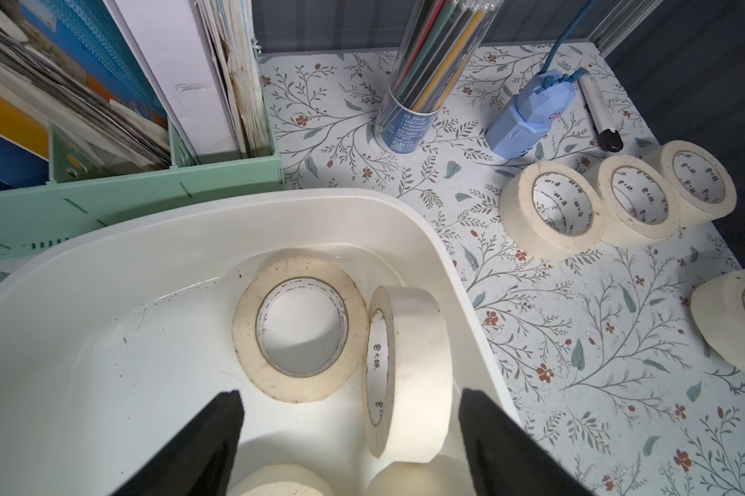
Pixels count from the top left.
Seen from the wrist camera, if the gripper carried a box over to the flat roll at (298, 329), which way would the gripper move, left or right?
Left
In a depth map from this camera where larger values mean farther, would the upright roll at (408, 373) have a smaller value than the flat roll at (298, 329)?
Yes
